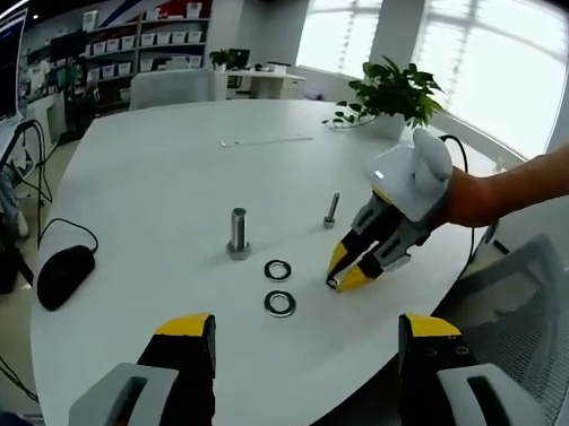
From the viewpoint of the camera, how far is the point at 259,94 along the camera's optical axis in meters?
3.631

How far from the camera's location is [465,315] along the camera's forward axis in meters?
0.268

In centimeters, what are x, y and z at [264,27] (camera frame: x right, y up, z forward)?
(-58.2, 449.9, 452.3)

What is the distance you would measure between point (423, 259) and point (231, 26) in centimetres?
576.2

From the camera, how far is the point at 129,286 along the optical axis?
24.3 centimetres

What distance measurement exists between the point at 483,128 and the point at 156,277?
9.968 ft

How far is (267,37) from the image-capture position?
179.19 inches

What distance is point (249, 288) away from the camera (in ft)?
0.905

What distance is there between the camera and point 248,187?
0.457 m

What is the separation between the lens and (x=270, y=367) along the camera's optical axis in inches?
7.87

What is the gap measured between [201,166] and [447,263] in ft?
1.757

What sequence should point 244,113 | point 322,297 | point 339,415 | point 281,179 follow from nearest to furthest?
1. point 339,415
2. point 322,297
3. point 281,179
4. point 244,113

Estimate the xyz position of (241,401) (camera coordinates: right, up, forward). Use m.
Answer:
(-0.043, -0.173, 0.167)

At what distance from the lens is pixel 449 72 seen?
1967 mm

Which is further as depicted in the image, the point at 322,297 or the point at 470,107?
the point at 470,107

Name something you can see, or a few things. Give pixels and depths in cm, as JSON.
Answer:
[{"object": "small bolt", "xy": [330, 216], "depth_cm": 38.5}, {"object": "large washers", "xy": [279, 304], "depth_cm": 26.3}, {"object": "large bolt", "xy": [238, 233], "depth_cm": 29.2}]

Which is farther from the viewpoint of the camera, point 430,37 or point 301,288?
point 430,37

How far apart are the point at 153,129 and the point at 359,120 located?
90.4cm
